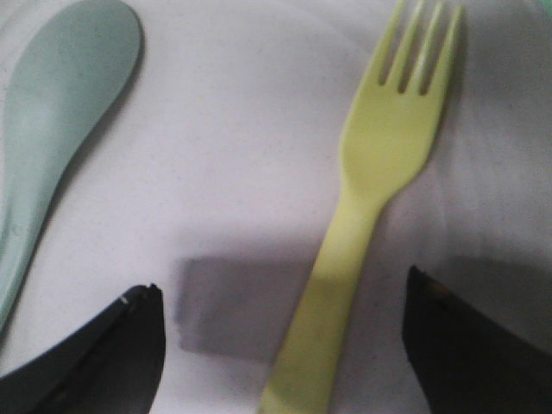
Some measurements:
Prompt: Someone wants to drag the small pale-yellow plastic fork @ 392,122 to the grey-green spoon-like utensil @ 78,64. Do they drag it right or left in the picture?
Response: left

Prompt: In the camera frame, which vertical direction should the end effector take to move away from the small pale-yellow plastic fork @ 392,122: up or down?
Response: down

